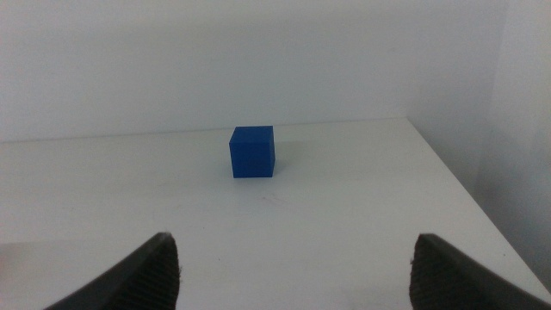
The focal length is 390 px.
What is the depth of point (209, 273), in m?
0.345
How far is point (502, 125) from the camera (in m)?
0.608
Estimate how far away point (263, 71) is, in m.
0.620
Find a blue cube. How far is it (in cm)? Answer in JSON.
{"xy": [251, 142], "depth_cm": 46.7}
